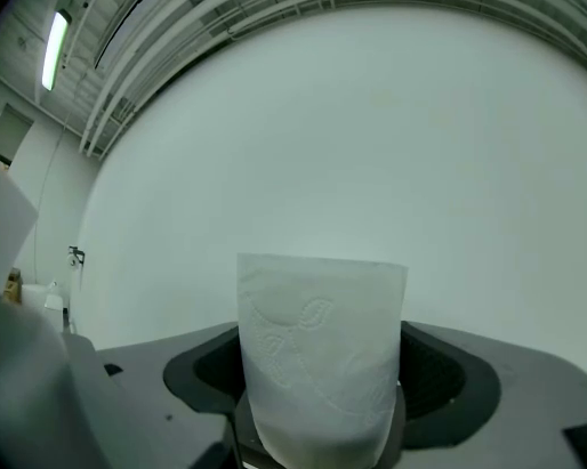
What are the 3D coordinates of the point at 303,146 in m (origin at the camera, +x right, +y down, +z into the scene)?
(0.013, -0.148, 0.273)

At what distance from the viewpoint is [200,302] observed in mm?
275

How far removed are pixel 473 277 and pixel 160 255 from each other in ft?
1.78

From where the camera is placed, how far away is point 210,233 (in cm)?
30.3

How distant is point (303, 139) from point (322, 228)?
0.17 metres

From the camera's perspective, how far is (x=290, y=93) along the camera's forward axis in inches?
13.28

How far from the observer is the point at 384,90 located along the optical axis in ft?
0.81

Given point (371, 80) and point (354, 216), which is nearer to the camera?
point (354, 216)

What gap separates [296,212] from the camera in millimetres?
243

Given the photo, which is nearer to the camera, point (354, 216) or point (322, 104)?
point (354, 216)

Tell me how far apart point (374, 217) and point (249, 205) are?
19.3 centimetres

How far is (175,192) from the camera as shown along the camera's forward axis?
1.246 ft

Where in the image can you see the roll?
(319, 364)

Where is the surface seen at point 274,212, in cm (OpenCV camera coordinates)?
(-2.8, -3.2, 25.8)

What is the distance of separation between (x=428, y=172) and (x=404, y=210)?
0.07m

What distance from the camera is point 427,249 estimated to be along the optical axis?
16.1 centimetres

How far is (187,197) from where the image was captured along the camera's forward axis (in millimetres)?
354
